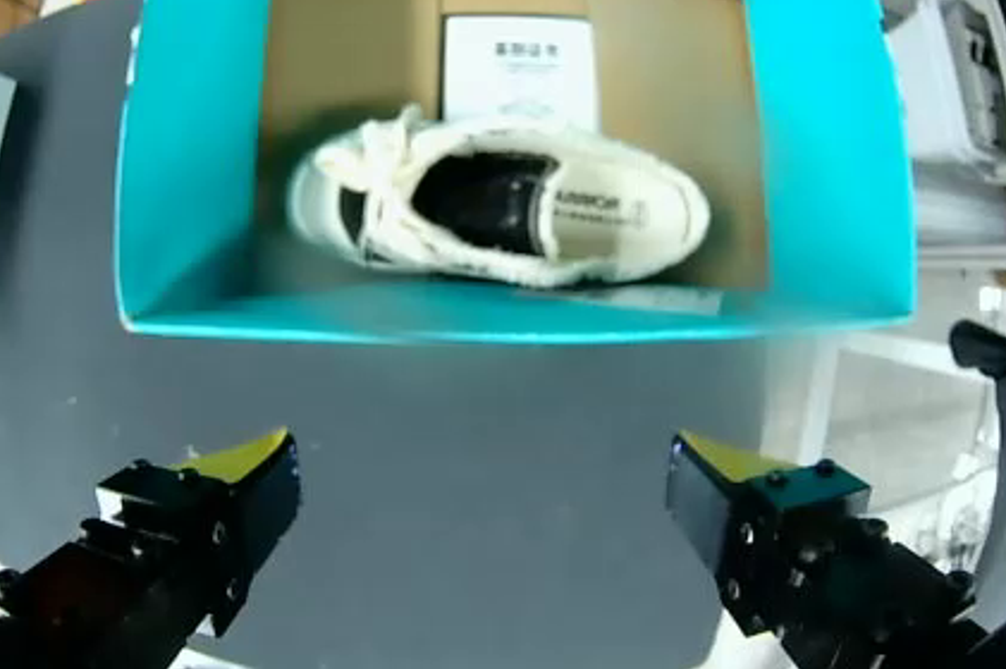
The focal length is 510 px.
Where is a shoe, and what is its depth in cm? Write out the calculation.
Pixel: (526, 201)
Opposite edges: (490, 277), (509, 116)
Size in the image = sqrt((509 - 490)**2 + (277 - 116)**2) = 162 px
Physical size ~ 8.4 cm
Depth = focal length * physical size / size in the image = 510 * 8.4 / 162 = 26.4 cm
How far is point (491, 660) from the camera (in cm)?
35.2
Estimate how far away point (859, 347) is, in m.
0.357
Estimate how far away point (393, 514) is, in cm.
34.9
